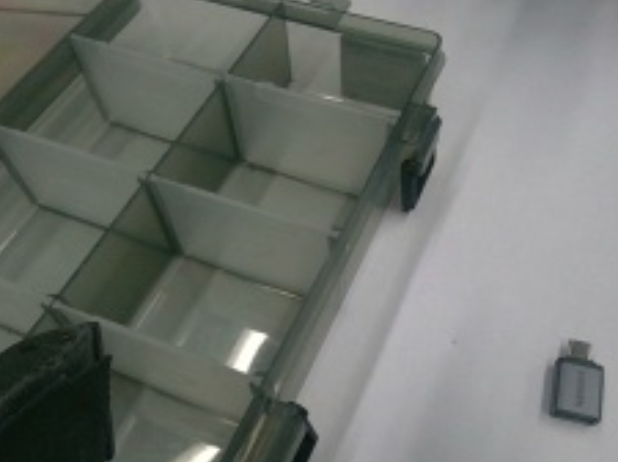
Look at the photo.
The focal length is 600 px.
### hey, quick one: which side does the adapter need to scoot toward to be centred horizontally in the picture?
left

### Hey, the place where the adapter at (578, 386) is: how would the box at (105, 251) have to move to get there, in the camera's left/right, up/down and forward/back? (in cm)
right by 14.2cm; down by 4.1cm; forward by 0.9cm

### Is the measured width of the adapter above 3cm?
no

